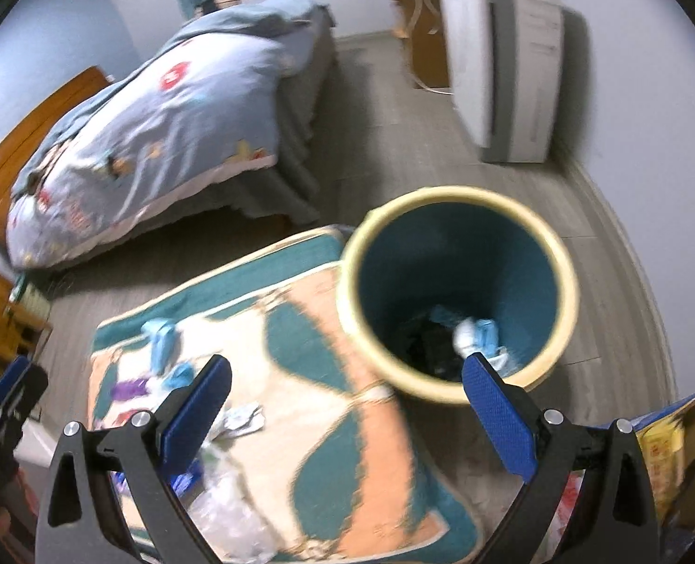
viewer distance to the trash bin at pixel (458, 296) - 19.4 inches
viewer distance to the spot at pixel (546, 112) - 21.8 inches
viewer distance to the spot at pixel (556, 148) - 25.8 inches
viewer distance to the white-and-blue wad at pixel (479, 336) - 17.7 inches
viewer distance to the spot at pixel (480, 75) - 21.1 inches
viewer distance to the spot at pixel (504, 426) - 2.8 inches
